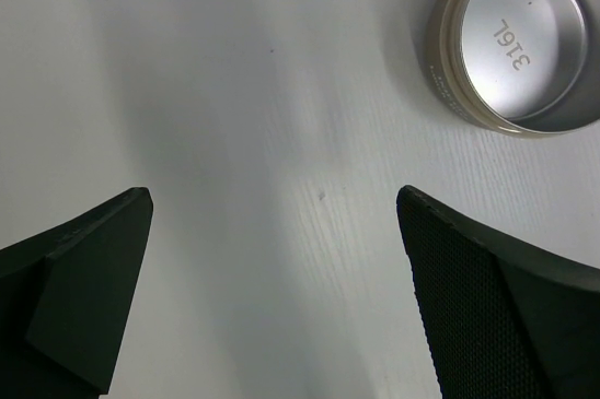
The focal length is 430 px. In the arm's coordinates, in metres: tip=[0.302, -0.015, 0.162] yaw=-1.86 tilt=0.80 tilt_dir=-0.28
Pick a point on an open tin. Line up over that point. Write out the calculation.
Open tin: pixel (530, 33)
Where the gripper would land: (276, 155)
Gap right in the image: about 0.167 m
Gap up in the image: about 0.081 m
Image right, in the arm's axes = (cos(yaw), sin(yaw)) = (cos(-1.86), sin(-1.86)) = (-0.285, -0.958)
Image up, in the arm's axes = (-sin(yaw), cos(yaw)) = (0.958, -0.285)
Move = gap right * image right + gap up * image up = 0.167 * (-0.285, -0.958) + 0.081 * (0.958, -0.285) = (0.030, -0.183) m
Target = tip + move = (0.302, -0.015) + (0.030, -0.183) = (0.332, -0.198) m
Length of the move = sqrt(0.030^2 + (-0.183)^2) = 0.185 m
Lined up before the move (within 0.02 m)? 0.185 >= 0.02, so no
